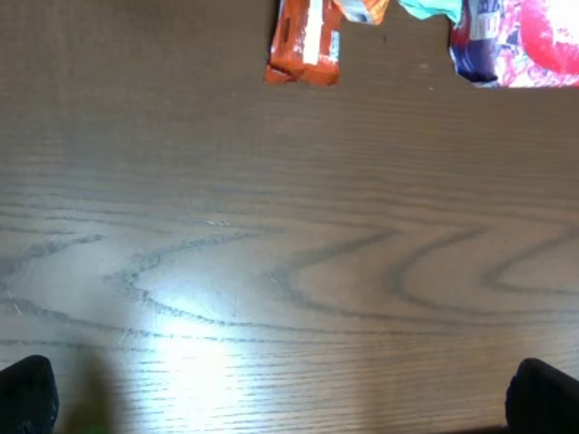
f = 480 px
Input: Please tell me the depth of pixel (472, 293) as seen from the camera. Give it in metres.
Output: 0.422
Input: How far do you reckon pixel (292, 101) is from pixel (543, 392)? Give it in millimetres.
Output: 284
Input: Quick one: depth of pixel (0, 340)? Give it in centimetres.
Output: 32.6
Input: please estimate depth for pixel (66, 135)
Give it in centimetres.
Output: 30.7
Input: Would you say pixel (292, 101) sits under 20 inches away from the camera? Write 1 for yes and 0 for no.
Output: 1
